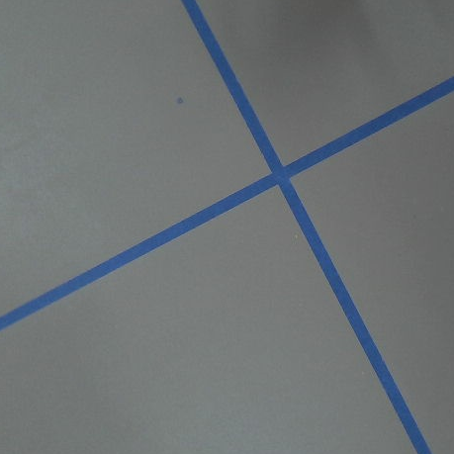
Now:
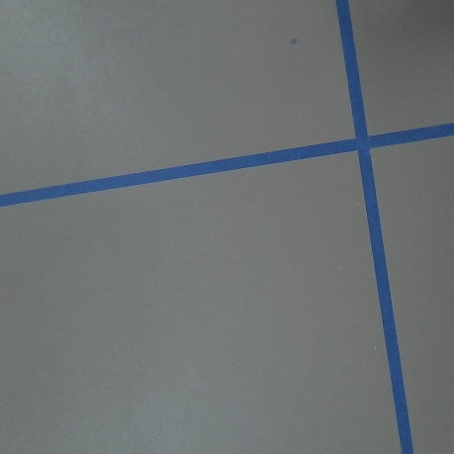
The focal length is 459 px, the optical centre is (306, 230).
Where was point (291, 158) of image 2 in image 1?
[216, 213]
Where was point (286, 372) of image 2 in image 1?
[283, 426]
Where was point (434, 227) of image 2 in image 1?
[379, 233]
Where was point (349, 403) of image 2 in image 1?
[357, 436]
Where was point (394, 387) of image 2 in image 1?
[395, 405]
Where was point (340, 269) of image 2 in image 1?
[301, 306]
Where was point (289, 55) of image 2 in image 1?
[180, 115]
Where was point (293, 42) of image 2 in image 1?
[180, 101]
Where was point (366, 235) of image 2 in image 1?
[315, 264]
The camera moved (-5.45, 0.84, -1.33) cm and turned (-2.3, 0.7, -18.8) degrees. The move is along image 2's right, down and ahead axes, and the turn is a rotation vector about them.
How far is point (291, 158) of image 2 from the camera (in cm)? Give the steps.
Same point in image 1: (216, 213)
Lens distortion: small
With the camera's turn undone = (216, 213) rotated by (2.3, -0.7, 18.8) degrees = (223, 166)
Parallax in x = 223 − 291 = -68 px
Pixels from centre = 223 − 306 = -83 px
Depth = (focal length × move right − pixels from centre × move ahead) ÷ parallax = (459 × (-5.45) − (-83) × (-1.33)) ÷ (-68) = (-2501.55 − 110.39) ÷ (-68) = -2611.94 ÷ (-68) = 38.4 cm
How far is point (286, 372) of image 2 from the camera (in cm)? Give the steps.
Same point in image 1: (283, 426)
Lens distortion: small
With the camera's turn undone = (283, 426) rotated by (2.3, -0.7, 18.8) degrees = (220, 387)
Parallax in x = 220 − 286 = -66 px
Pixels from centre = 220 − 306 = -86 px
Depth = (focal length × move right − pixels from centre × move ahead) ÷ parallax = (459 × (-5.45) − (-86) × (-1.33)) ÷ (-66) = (-2501.55 − 114.38) ÷ (-66) = -2615.93 ÷ (-66) = 39.6 cm
